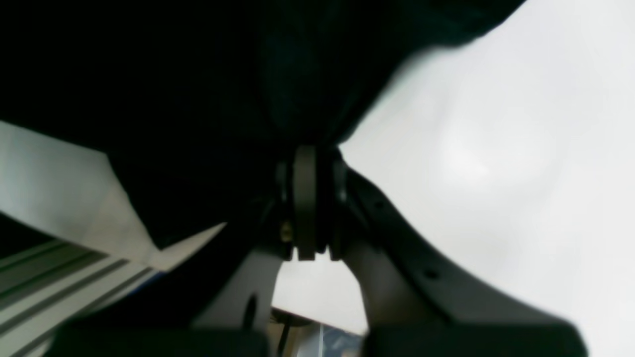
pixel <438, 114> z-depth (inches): 6.4
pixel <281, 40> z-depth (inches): 5.7
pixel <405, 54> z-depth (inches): 6.0
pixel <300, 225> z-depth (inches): 3.9
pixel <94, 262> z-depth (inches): 10.9
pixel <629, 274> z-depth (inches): 6.7
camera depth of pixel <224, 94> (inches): 6.1
